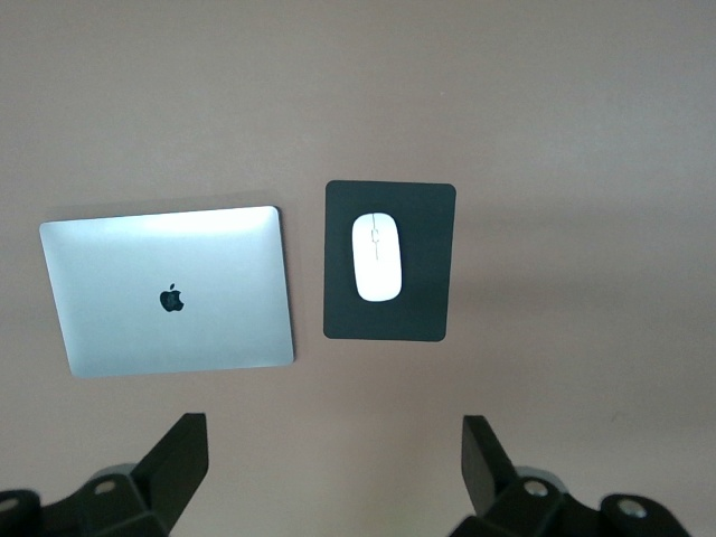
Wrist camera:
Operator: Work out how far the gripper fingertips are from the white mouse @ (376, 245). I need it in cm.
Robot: 38.4 centimetres.
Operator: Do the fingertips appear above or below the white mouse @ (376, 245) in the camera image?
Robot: Below.
